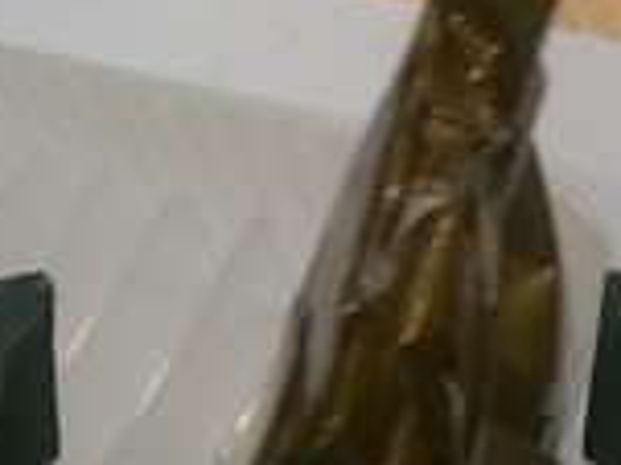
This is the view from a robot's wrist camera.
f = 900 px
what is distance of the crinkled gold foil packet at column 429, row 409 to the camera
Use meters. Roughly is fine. 0.09
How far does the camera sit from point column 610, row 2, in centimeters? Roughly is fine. 34
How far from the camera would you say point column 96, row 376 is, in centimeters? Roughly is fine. 27
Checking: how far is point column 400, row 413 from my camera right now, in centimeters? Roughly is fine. 9
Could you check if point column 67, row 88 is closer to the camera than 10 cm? no
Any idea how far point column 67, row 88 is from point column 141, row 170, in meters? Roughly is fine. 0.03
